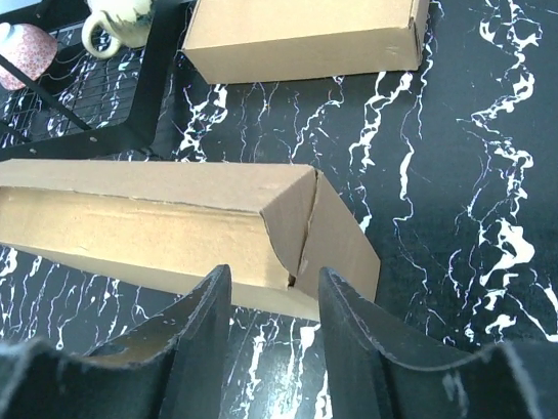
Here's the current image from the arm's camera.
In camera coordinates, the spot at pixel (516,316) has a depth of 302 mm.
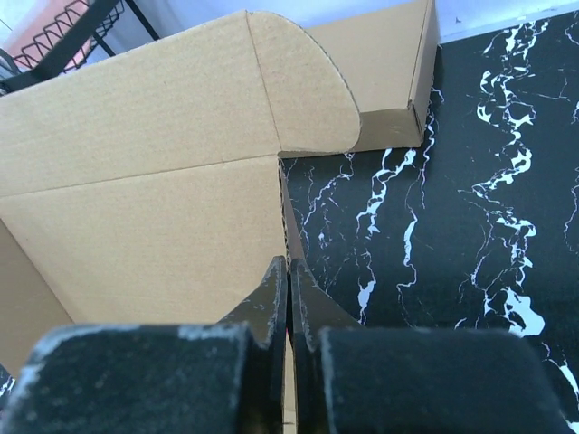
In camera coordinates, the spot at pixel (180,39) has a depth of 138 mm.
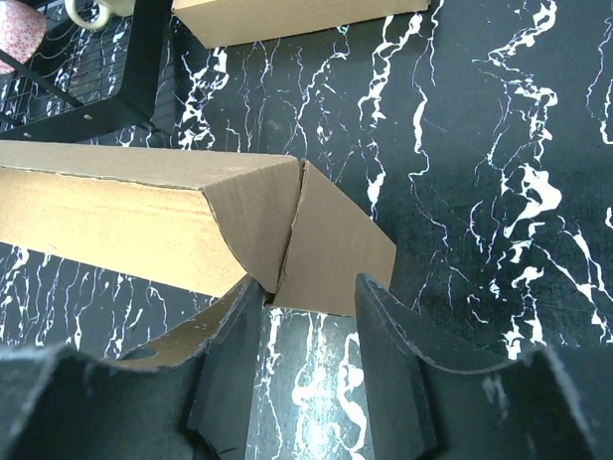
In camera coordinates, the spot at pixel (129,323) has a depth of 417 mm.
